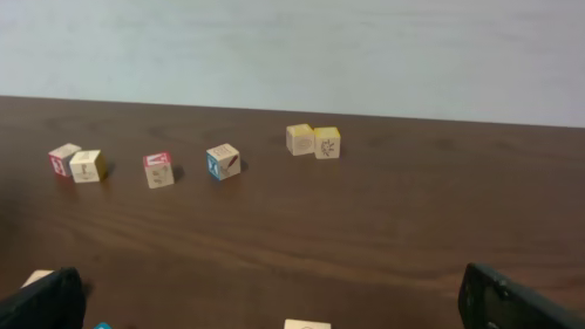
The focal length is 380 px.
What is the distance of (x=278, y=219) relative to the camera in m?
0.390

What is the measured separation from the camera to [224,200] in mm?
418

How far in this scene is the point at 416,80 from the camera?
553mm

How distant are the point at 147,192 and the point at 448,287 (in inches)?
12.74

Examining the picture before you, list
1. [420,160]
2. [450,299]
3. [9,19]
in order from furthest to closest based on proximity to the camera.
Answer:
[9,19] → [420,160] → [450,299]

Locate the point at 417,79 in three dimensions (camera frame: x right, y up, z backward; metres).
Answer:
(0.177, 0.122, -0.553)

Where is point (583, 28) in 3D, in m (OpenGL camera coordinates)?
(0.358, 0.168, -0.493)

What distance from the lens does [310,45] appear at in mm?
551

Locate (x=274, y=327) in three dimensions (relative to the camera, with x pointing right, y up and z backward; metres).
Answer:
(-0.014, -0.121, -0.283)

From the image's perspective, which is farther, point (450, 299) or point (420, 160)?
point (420, 160)

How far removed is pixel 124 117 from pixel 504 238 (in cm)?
55.7

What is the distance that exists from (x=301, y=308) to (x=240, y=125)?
1.128 feet

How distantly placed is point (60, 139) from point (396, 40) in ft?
1.689

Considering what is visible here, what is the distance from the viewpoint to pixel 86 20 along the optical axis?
58.9 centimetres

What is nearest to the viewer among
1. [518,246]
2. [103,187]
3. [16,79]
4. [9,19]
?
[518,246]

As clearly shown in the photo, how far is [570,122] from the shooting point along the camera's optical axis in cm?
55.4

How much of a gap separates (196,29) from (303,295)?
0.433 meters

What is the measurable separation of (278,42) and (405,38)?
176 millimetres

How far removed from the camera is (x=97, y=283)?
1.035ft

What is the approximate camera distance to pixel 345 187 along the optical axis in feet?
1.434

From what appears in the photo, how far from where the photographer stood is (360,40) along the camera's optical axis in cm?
53.7

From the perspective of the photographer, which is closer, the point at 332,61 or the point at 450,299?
the point at 450,299

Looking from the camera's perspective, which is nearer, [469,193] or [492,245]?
[492,245]
